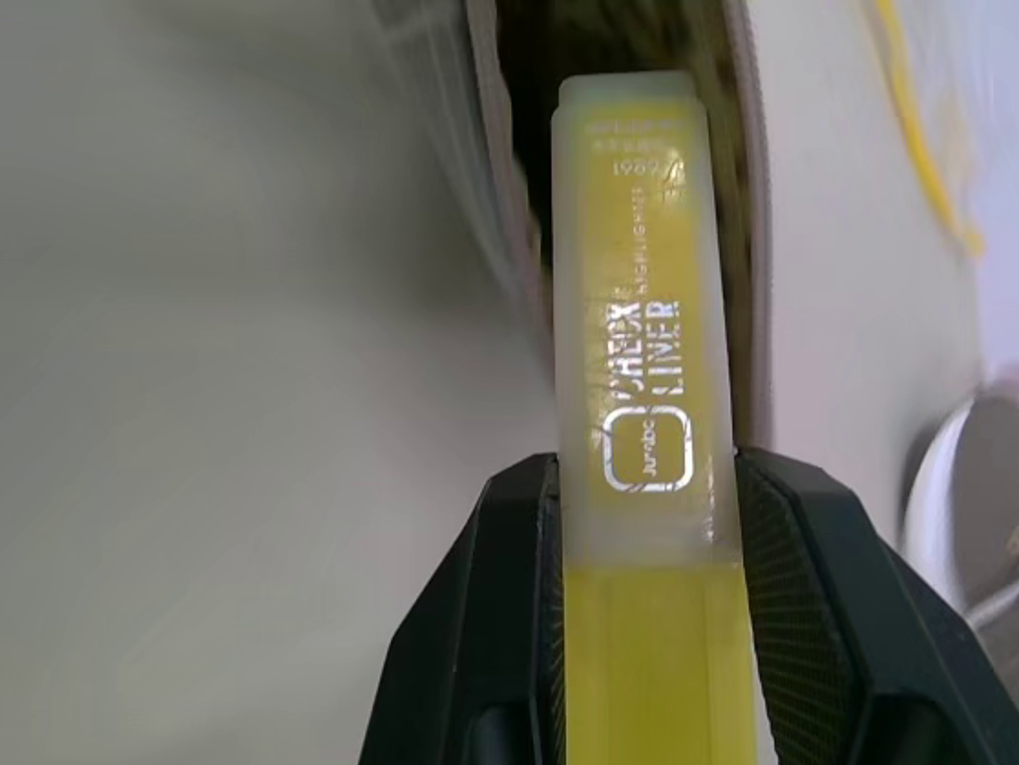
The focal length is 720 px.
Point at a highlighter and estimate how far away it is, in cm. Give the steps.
Location: (643, 366)
Edges: (559, 467), (733, 463)
Size in pixels = sqrt((733 - 559)^2 + (467 - 463)^2) = 174 px
Actual size ≈ 2.3 cm
Distance from the camera = focal length * actual size / size in pixels = 720 * 2.3 / 174 = 9.5 cm
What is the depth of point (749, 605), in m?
0.092
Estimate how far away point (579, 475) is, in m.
0.096
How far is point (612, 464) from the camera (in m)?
0.096
